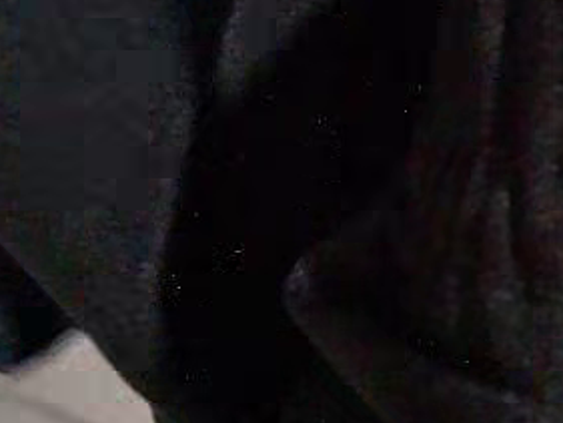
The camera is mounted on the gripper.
dist the point at (65, 281) to the point at (487, 301) (millimeters) = 51
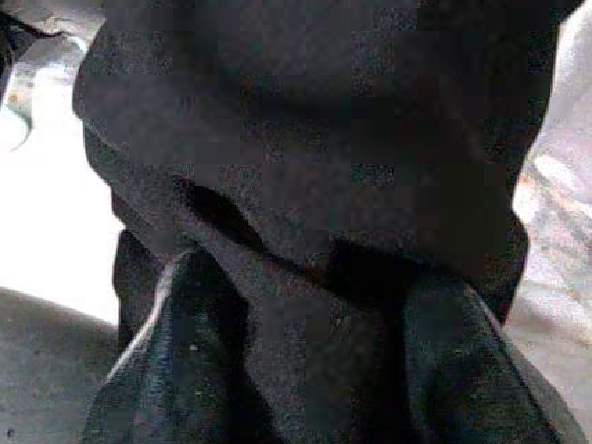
dist the point at (409, 440) to the point at (426, 441) (millimeters) = 4
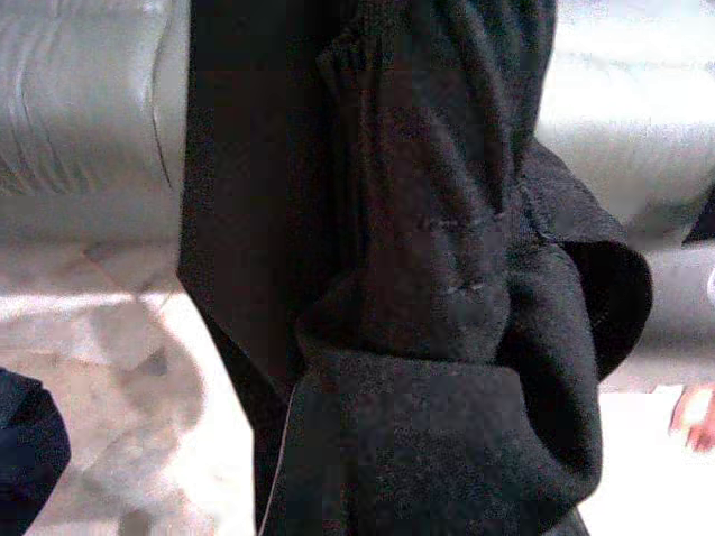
dist the point at (587, 481) to the point at (138, 460) (millimeters) = 830
